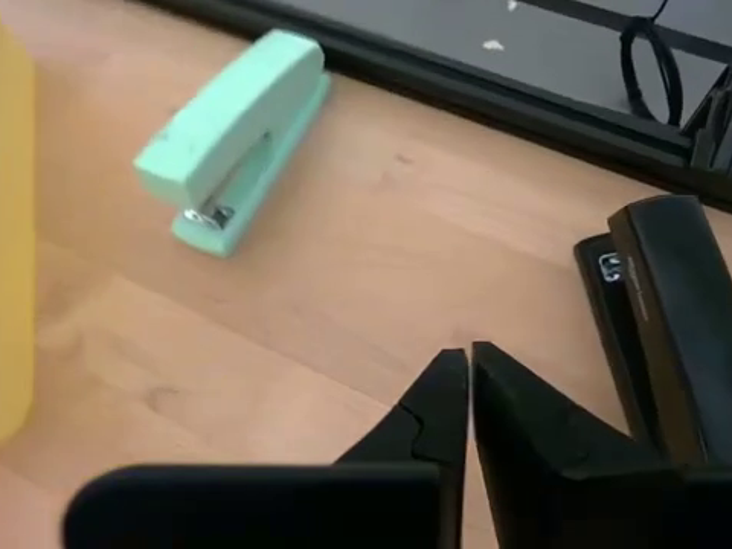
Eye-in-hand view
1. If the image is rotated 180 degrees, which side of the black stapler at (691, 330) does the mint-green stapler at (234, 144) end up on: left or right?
Right.
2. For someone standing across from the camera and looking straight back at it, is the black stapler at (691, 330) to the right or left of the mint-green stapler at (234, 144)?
Left.
